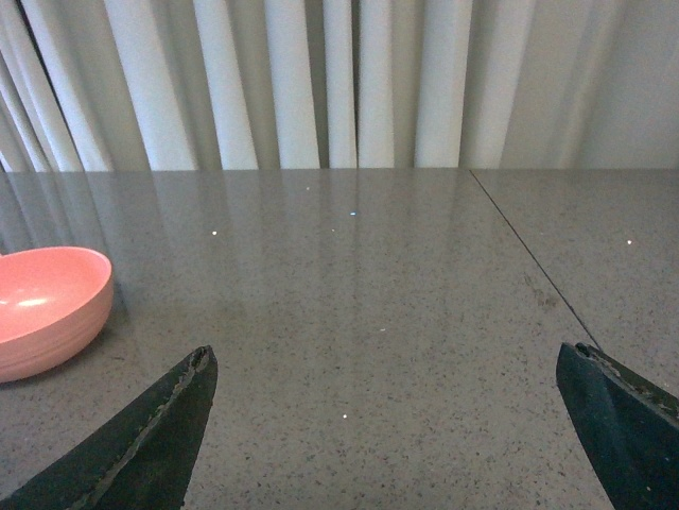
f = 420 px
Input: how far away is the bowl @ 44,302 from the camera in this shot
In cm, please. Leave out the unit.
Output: 38.0
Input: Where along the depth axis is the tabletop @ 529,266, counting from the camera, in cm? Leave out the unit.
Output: 45.3
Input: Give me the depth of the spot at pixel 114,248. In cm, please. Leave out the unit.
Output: 50.0
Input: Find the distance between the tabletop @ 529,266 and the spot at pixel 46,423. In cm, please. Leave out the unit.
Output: 45.1
